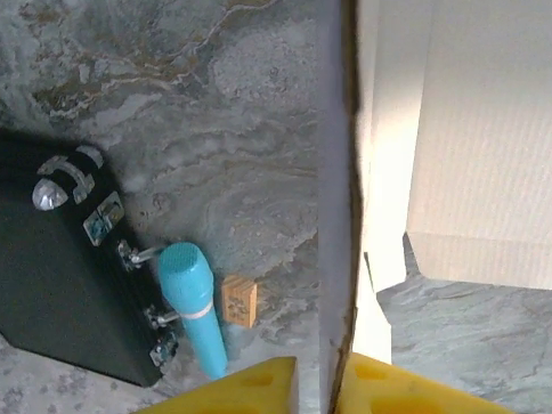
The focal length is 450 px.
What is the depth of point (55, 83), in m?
0.32
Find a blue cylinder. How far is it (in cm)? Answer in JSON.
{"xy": [184, 272], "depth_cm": 36.5}
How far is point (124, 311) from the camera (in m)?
0.41
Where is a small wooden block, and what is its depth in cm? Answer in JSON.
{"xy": [238, 294], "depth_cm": 40.6}
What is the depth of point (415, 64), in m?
0.22
